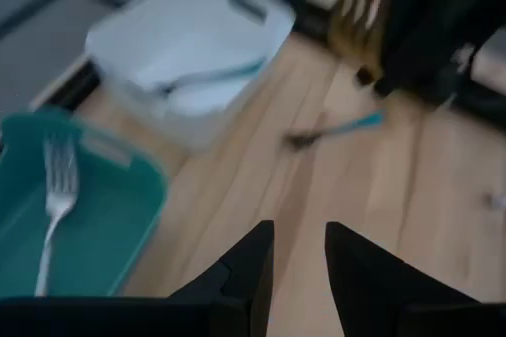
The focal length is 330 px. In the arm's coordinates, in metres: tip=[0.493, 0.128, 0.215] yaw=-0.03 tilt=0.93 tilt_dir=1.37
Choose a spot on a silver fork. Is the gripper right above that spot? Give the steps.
Silver fork: pixel (52, 208)
Spot straight below the gripper: (235, 329)
Offset right in the image ≈ -0.171 m
Offset up in the image ≈ 0.088 m
Image right, in the arm's axes = (cos(yaw), sin(yaw)) = (cos(-0.03), sin(-0.03)) = (1.000, -0.030)
Image up, in the arm's axes = (-sin(yaw), cos(yaw)) = (0.030, 1.000)
Move = offset right · image right + offset up · image up = -0.171 · (1.000, -0.030) + 0.088 · (0.030, 1.000) = (-0.168, 0.093) m
Goal = tip + move = (0.493, 0.128) + (-0.168, 0.093) = (0.325, 0.221) m
Distance to move = √((-0.168)² + 0.093²) = 0.192 m
Lined up (within 0.02 m)? 0.192 ≥ 0.02, so no
